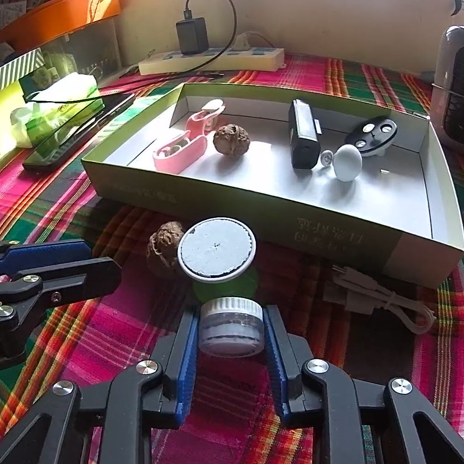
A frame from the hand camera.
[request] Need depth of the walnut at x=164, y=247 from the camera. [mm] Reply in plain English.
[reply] The camera sees the walnut at x=164, y=247 at a depth of 130 mm.
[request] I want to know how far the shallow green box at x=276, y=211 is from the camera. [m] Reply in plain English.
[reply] The shallow green box at x=276, y=211 sits 0.134 m from the camera.
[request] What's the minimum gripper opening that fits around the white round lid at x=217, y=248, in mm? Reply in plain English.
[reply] The span of the white round lid at x=217, y=248 from edge to edge is 34 mm.
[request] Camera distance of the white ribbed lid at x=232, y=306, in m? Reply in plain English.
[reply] In camera coordinates, the white ribbed lid at x=232, y=306 has a depth of 0.107 m.
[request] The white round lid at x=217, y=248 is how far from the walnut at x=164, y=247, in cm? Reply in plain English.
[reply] Straight-line distance, the walnut at x=164, y=247 to the white round lid at x=217, y=248: 2.7 cm.
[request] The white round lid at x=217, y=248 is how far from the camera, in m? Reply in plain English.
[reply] In this image, the depth of the white round lid at x=217, y=248 is roughly 0.119 m.
